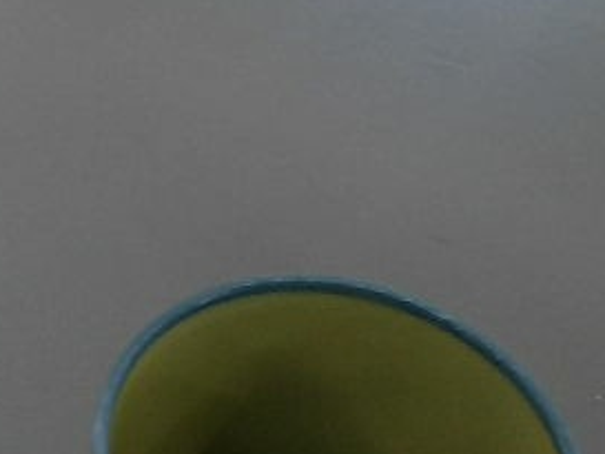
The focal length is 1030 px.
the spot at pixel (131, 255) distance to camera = 34.1 cm
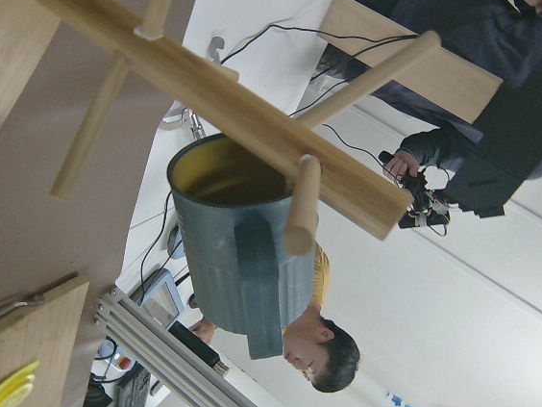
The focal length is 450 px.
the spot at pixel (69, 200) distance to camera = 47.3 cm
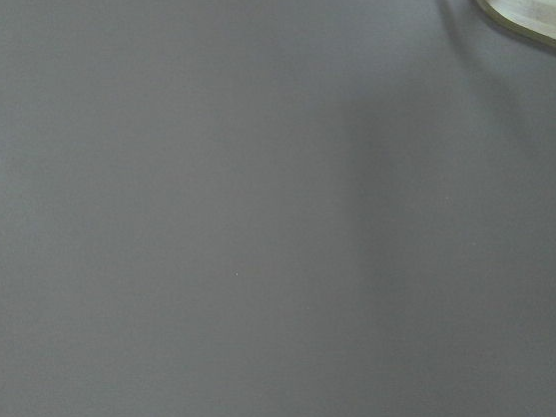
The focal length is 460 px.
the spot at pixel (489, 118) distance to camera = 43.3 cm
